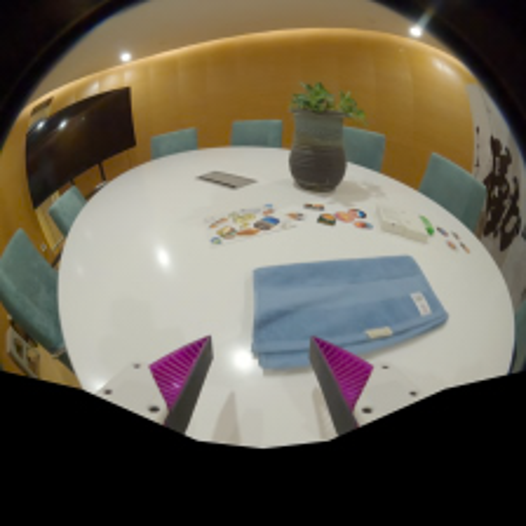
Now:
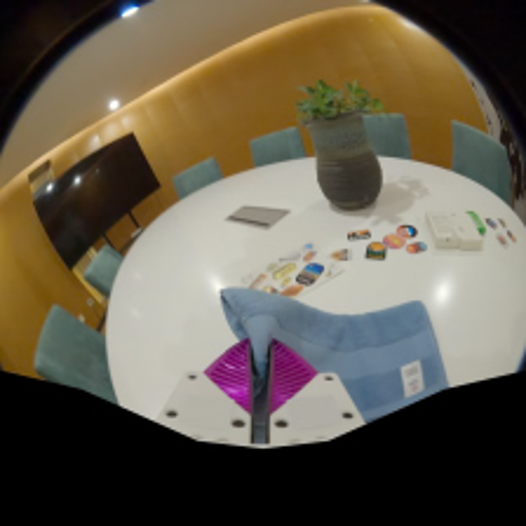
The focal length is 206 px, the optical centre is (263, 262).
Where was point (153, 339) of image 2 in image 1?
[108, 261]
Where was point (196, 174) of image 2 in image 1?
[173, 139]
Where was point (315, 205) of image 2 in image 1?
[280, 181]
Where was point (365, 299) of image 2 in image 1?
[312, 247]
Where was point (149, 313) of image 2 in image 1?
[107, 241]
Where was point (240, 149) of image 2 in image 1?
[220, 128]
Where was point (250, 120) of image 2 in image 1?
[239, 105]
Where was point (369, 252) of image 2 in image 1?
[321, 219]
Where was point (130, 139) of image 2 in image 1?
[124, 94]
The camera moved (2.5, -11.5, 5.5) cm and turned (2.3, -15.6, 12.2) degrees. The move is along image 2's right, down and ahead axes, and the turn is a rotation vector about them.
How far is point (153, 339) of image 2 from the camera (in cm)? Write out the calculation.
Same point in image 1: (108, 261)
Lens distortion: too large to triangulate
Depth by eye: about 46.6 cm
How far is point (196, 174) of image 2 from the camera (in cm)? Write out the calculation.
Same point in image 1: (173, 139)
Lens distortion: too large to triangulate
Depth by eye: about 180.6 cm
